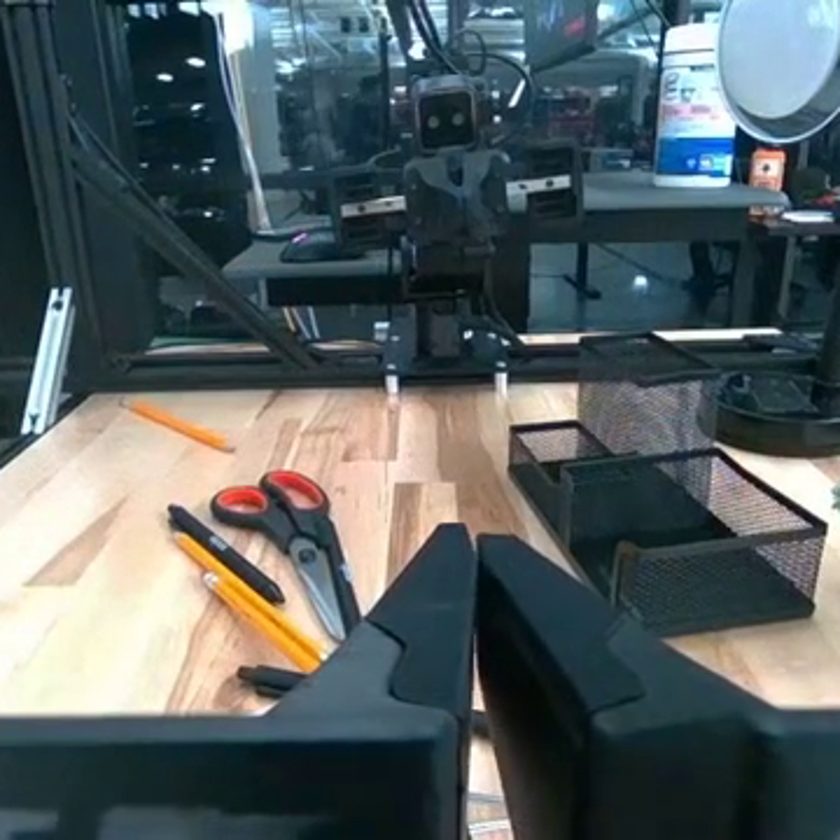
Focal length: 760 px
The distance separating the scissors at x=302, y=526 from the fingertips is 37.9 centimeters.
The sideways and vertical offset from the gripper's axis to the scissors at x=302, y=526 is 7.8 centimeters left and 17.2 centimeters down.
